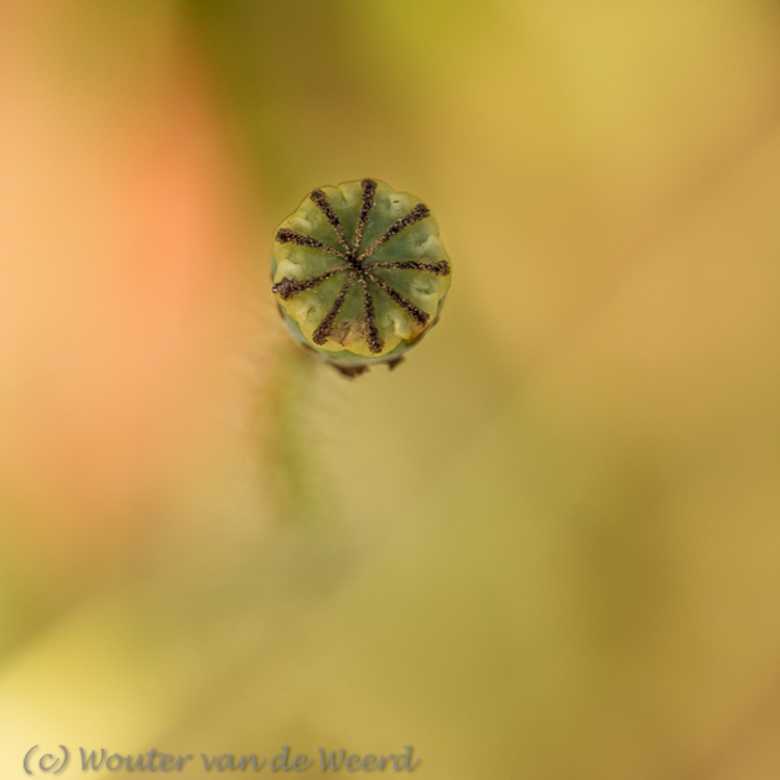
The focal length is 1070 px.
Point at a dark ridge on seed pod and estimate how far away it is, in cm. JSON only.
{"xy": [303, 286], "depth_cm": 6.1}
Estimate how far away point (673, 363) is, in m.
0.076
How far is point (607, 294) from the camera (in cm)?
7.6
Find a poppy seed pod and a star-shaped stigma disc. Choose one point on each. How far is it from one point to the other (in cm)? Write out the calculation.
Poppy seed pod: pixel (359, 273), depth ≈ 6.1 cm
Star-shaped stigma disc: pixel (358, 268), depth ≈ 6.1 cm
Difference in the image plane ≈ 0.0 cm
Depth difference = 6.1 - 6.1 = 0.0 cm
Straight-line distance = sqrt(difference in the image plane^2 + depth difference^2) = sqrt(0.0^2 + 0.0^2) = 0.0 cm
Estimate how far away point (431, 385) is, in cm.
7.4
